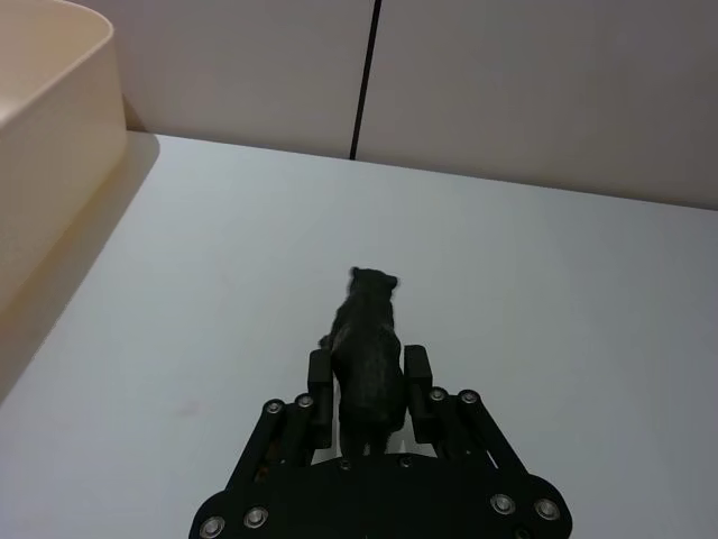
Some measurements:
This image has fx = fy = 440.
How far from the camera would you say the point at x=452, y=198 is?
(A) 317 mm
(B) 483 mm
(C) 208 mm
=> (A)
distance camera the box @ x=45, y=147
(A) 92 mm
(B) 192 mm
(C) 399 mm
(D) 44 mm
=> (B)
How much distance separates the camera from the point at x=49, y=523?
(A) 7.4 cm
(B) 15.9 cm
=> (B)
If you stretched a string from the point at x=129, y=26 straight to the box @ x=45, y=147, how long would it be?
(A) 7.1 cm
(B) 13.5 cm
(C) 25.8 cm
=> (B)
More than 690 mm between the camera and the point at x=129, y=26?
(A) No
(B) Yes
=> (A)
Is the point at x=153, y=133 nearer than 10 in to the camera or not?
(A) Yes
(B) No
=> (B)
